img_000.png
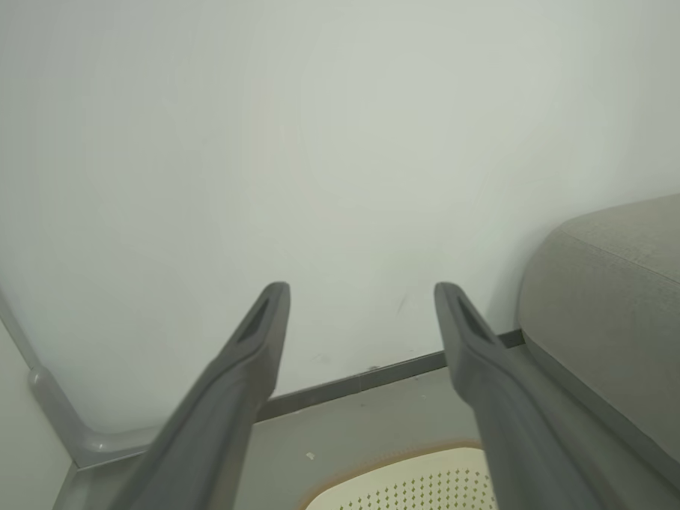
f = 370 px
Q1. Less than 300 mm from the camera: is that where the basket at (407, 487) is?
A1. No.

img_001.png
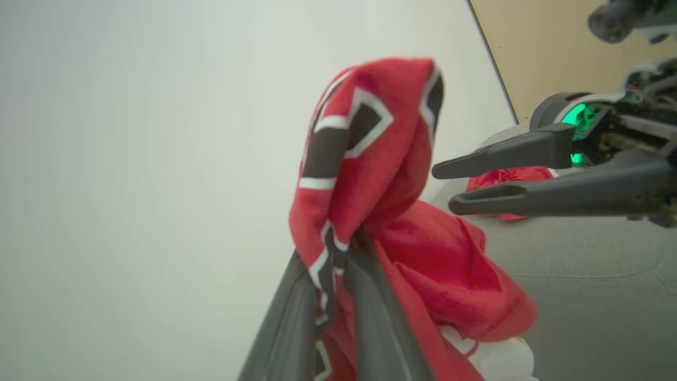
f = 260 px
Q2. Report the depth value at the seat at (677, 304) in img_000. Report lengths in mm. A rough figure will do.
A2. 410

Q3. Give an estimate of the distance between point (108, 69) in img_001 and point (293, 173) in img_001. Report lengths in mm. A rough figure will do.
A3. 385

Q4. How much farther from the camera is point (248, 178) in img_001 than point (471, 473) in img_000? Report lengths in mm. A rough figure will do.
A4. 86

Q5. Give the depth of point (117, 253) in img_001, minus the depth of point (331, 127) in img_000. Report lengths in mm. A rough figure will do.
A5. -114

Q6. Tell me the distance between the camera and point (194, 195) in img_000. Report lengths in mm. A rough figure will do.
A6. 509

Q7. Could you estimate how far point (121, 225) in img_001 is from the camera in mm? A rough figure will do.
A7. 406

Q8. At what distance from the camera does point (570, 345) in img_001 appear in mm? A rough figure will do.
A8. 364

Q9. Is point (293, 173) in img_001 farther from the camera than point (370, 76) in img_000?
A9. Yes.

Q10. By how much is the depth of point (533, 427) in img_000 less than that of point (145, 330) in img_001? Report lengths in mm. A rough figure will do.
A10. 342

